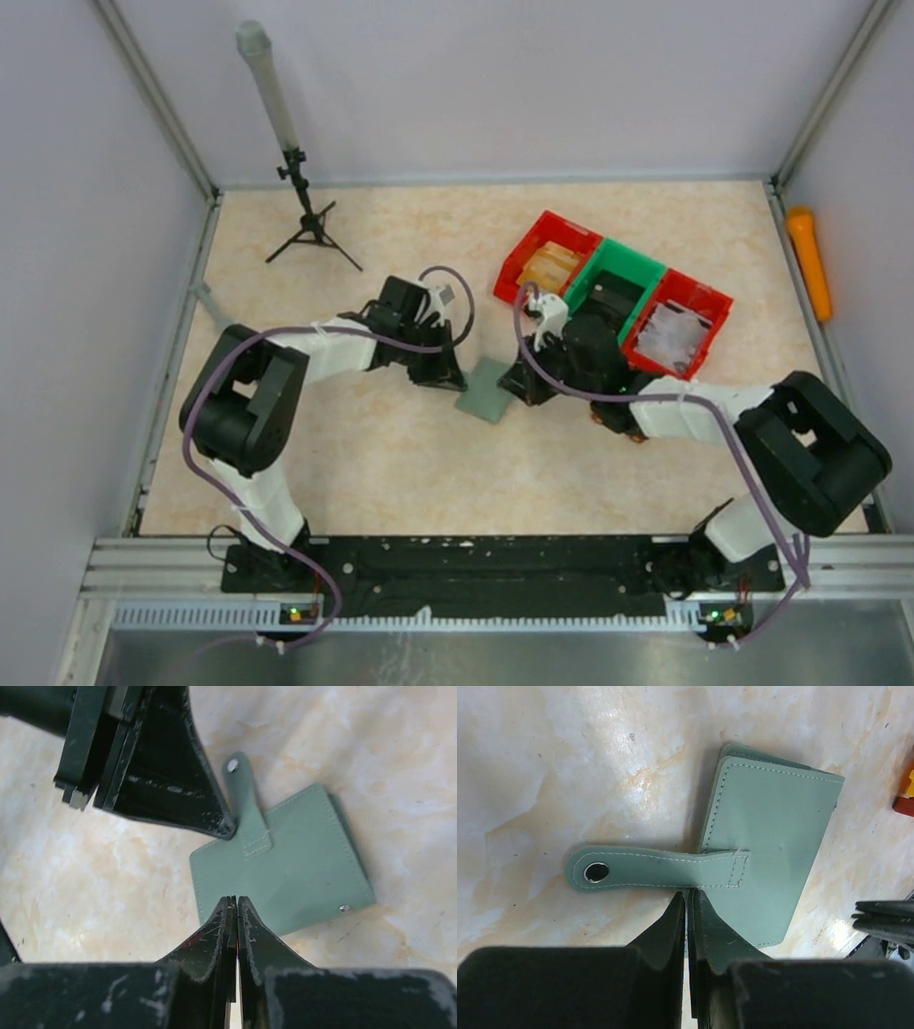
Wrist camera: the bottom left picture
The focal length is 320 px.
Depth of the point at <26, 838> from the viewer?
35.0 cm.
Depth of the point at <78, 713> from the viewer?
13.4 cm.
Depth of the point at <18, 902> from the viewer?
33.9 cm.
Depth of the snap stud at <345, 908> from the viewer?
17.4 cm.
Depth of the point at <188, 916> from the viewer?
23.5 cm.
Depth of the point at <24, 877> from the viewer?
34.1 cm.
